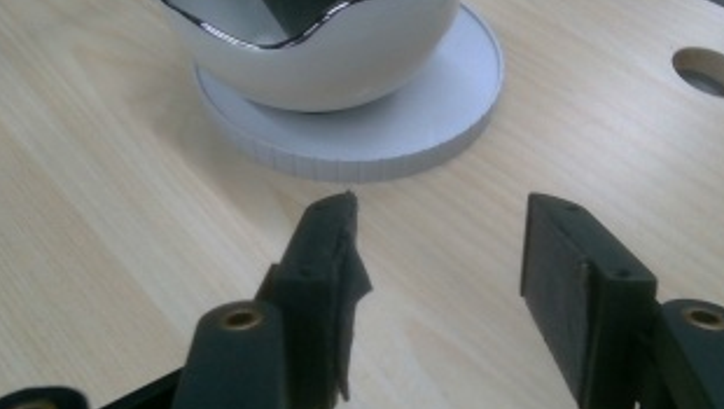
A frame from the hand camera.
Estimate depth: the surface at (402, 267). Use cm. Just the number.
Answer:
20.9
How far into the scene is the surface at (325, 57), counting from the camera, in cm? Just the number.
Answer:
18.8
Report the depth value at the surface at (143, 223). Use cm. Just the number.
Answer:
22.1
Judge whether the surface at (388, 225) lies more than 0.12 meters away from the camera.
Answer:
Yes
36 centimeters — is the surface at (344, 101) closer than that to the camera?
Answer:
Yes
